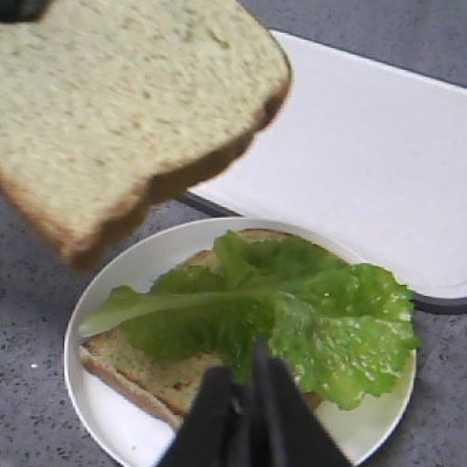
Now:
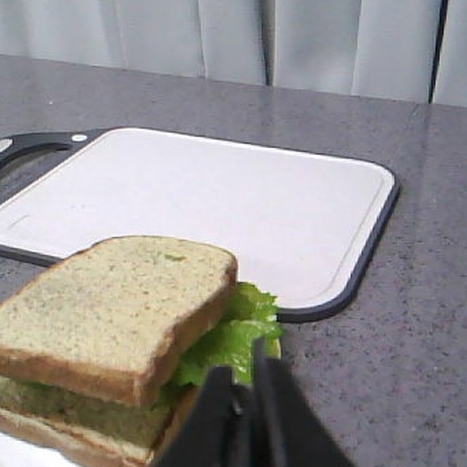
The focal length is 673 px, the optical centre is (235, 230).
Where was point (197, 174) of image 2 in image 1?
[338, 102]
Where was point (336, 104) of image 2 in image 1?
out of view
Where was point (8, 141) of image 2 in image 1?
hidden
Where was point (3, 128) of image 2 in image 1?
hidden
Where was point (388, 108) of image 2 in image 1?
out of view
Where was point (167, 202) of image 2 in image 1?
[302, 134]
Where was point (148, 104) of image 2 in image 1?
out of view
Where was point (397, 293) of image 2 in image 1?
out of view
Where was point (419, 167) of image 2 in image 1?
out of view
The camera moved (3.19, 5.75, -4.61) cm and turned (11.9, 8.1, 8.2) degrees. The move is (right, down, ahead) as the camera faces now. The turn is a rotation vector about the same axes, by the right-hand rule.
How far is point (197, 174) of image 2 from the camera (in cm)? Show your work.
Match in image 1: (338, 102)
Lens distortion: small
Without the rotation = (338, 102) rotated by (-11.9, -8.1, -8.2) degrees = (232, 237)
Disparity in y = 237 − 174 = 63 px
Pixels from centre = 237 − 230 = 7 px
Depth = (focal length × move down − pixels from centre × move ahead) / disparity = (673 × 5.75 − 7 × (-4.61)) / 63 = (3869.75 − (-32.27)) / 63 = 3902.02 / 63 = 61.9 cm
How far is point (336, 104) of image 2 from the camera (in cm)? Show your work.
Match in image 1: out of view, so can't triangulate
Depth ≈ 78.3 cm
